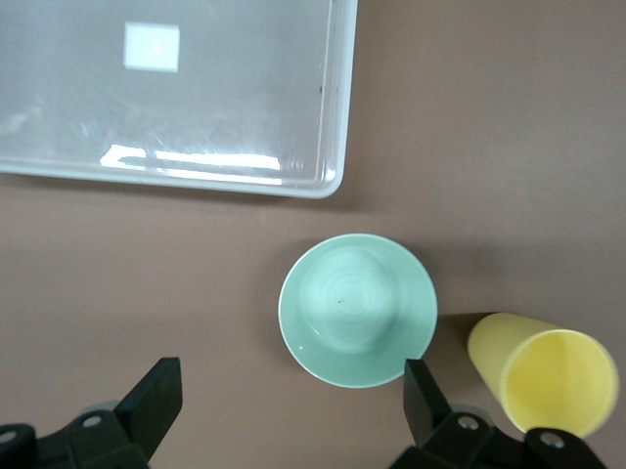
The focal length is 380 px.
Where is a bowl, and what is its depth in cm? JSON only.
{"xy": [357, 303], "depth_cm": 33.0}
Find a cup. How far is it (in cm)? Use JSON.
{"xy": [551, 375], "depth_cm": 29.7}
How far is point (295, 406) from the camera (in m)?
0.338
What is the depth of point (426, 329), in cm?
29.0
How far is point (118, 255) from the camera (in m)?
0.328
